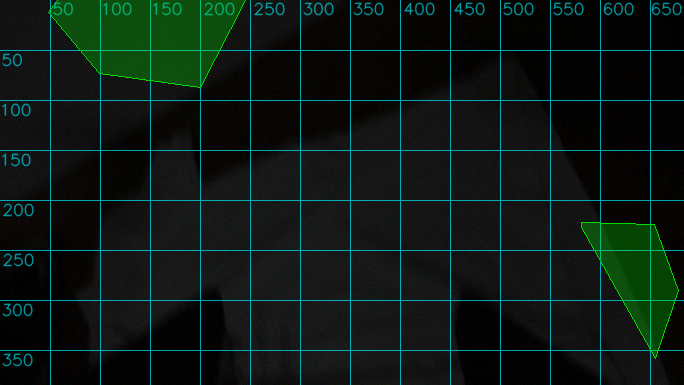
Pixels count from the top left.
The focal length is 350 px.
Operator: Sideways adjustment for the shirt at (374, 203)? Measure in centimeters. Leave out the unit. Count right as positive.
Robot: +3.4
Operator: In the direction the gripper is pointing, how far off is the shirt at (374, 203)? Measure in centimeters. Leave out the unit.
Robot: 23.5
